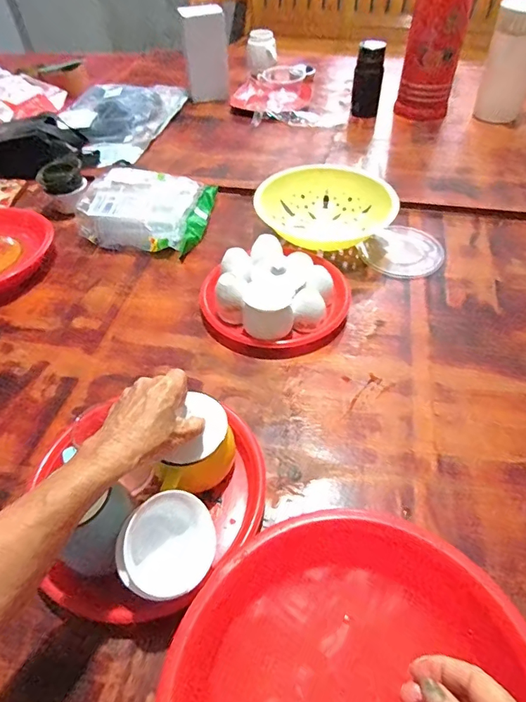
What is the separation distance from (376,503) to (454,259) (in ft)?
1.569

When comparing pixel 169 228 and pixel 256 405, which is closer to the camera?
pixel 256 405

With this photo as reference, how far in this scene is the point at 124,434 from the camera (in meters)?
0.355

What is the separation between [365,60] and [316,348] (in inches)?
32.42

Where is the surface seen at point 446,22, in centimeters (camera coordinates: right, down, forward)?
(40.0, -71.5, 96.9)

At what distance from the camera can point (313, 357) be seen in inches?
24.92

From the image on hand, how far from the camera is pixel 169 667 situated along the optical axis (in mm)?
326

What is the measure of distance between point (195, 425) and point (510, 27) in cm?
112.9

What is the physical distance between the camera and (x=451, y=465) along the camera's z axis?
0.516 metres

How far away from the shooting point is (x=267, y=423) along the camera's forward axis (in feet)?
1.847

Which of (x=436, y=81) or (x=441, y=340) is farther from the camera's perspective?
(x=436, y=81)

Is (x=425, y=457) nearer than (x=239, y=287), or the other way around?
(x=425, y=457)

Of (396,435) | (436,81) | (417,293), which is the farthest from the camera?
(436,81)

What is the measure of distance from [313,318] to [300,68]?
0.975 metres

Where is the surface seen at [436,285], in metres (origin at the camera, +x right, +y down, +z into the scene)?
(0.283, -0.107, 0.728)

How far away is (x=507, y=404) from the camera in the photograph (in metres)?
0.567

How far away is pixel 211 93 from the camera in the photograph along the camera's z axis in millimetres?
1198

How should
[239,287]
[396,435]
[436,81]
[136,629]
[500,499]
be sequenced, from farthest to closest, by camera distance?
[436,81]
[239,287]
[396,435]
[500,499]
[136,629]

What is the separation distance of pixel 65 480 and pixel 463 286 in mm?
645

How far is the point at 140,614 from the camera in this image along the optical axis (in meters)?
0.406

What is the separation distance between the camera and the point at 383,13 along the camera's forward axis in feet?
7.396

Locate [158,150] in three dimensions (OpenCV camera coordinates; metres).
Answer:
(-0.246, -0.472, 1.050)

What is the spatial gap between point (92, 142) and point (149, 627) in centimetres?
99.7
